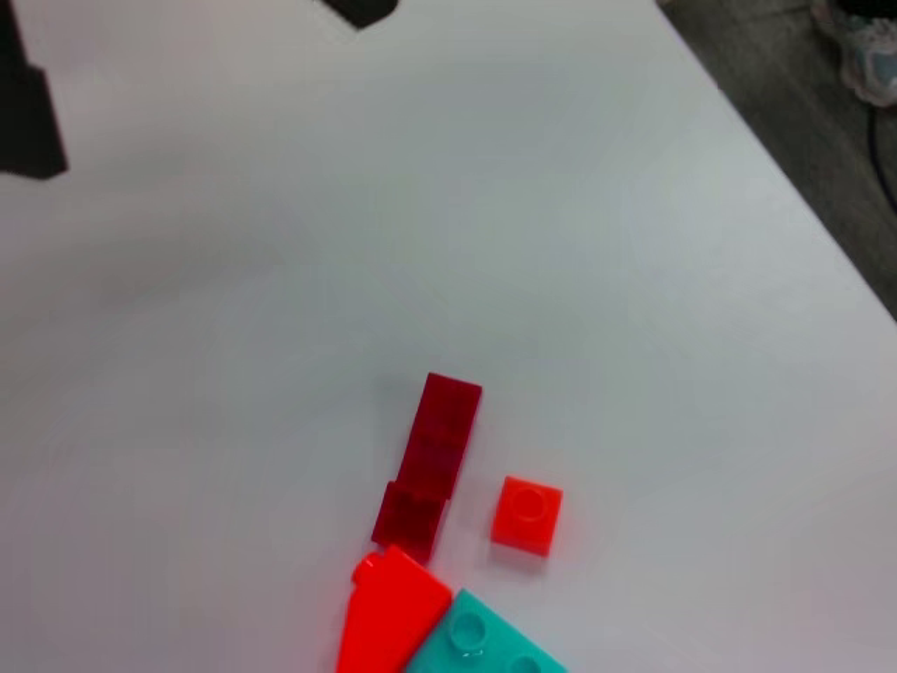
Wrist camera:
Prompt: Measure longest side of the dark red block near (446, 410).
Response: 1.2 inches.

Prompt: How far back from the lens is the dark red block near (446, 410)?
Response: 9.0 inches.

Prompt: Is the dark red block near (446, 410) more than 1 inch in width? Answer yes or no.
Response: No.

